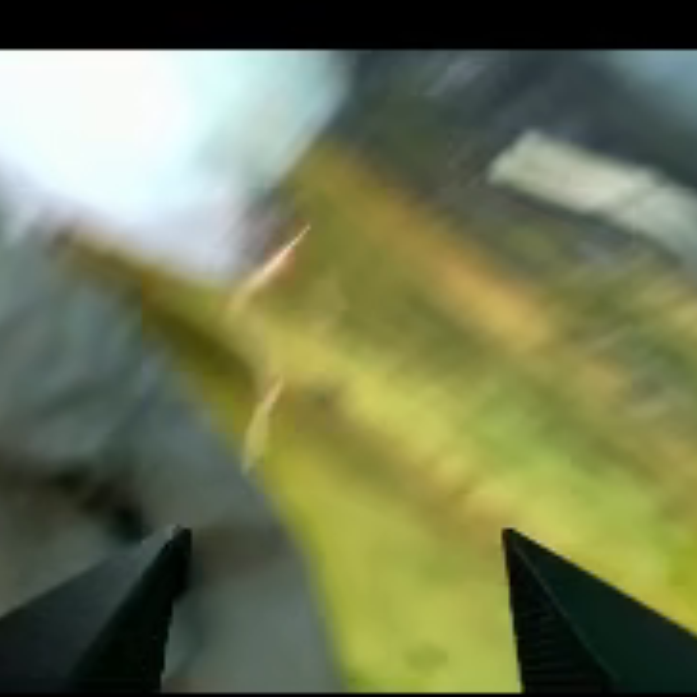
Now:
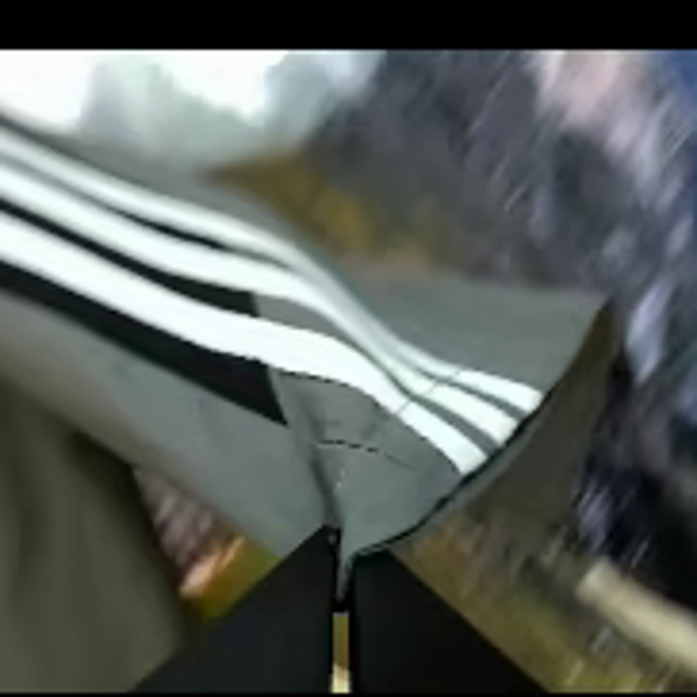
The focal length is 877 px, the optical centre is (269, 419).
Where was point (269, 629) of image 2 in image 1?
on the gripper
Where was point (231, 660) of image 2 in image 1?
on the gripper
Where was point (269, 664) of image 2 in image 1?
on the gripper
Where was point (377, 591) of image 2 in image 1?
on the gripper
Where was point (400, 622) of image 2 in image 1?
on the gripper
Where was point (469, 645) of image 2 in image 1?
on the gripper
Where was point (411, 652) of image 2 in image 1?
on the gripper
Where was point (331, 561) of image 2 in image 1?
on the gripper
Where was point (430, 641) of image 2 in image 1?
on the gripper
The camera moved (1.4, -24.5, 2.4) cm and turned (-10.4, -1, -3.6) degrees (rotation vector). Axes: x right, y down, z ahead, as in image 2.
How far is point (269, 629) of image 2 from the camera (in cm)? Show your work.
Same point in image 1: it moves with the camera, so can't triangulate
Estimated depth ≈ 12.0 cm
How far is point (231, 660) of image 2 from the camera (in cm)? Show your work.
Same point in image 1: it moves with the camera, so can't triangulate
Estimated depth ≈ 11.1 cm
